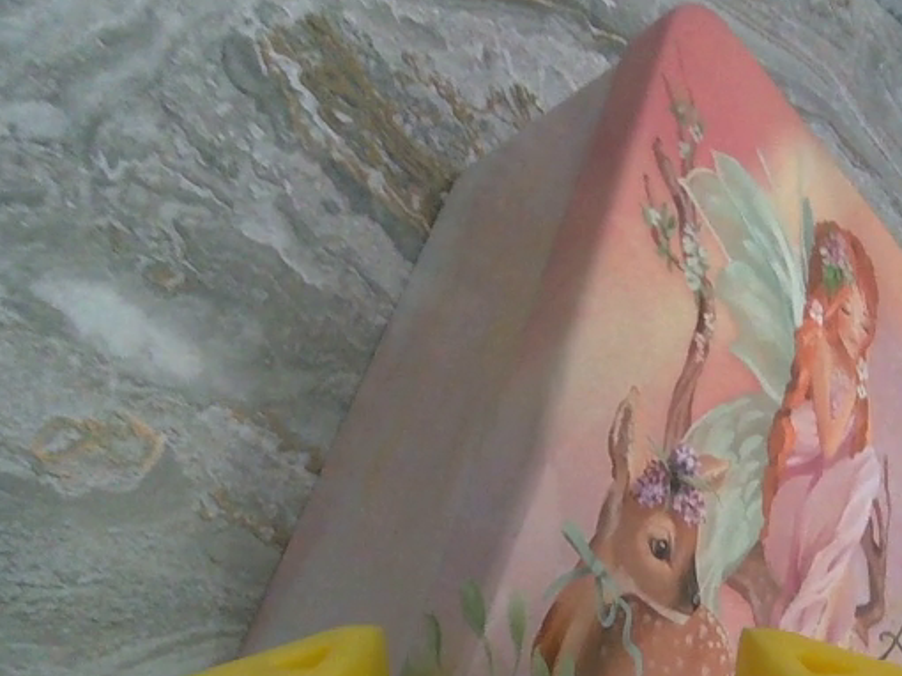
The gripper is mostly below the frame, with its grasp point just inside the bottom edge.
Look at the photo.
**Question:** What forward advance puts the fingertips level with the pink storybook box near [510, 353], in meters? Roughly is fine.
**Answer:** 0.04

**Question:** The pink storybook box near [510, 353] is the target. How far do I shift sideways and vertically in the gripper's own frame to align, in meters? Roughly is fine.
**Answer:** left: 0.01 and up: 0.03

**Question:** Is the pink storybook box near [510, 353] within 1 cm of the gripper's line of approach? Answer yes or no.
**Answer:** no

